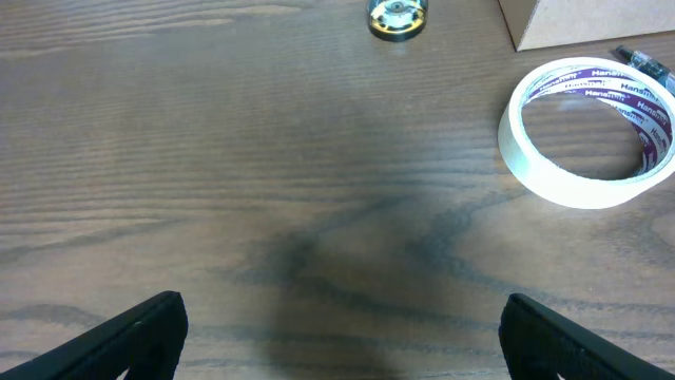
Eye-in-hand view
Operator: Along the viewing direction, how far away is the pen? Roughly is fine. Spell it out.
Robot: Two hundred eighteen millimetres.
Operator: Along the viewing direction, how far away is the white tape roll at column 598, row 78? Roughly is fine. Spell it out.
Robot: Two hundred eight millimetres.
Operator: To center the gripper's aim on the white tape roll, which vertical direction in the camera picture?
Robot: Up.
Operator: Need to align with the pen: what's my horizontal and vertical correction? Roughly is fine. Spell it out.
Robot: Right: one hundred ninety-seven millimetres, up: fifty millimetres.
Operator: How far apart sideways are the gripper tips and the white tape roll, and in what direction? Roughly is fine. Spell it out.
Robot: Right: one hundred fifty-nine millimetres.
